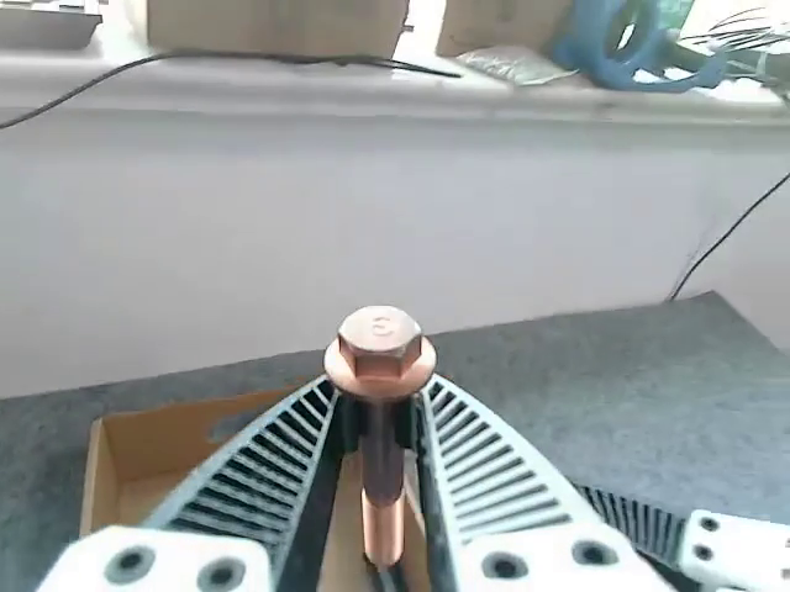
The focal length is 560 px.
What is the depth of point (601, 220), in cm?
56.4
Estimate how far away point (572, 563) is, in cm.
6.8
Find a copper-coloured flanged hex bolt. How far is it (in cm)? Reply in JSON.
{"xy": [379, 360], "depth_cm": 10.3}
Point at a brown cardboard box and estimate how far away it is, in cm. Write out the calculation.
Pixel: (305, 27)
Endpoints: (135, 28), (401, 28)
Apparent size = 401 - 135 = 266 px
Actual size ≈ 16.1 cm
Depth = focal length · actual size / apparent size = 560 · 16.1 / 266 = 33.9 cm
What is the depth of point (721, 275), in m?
0.693
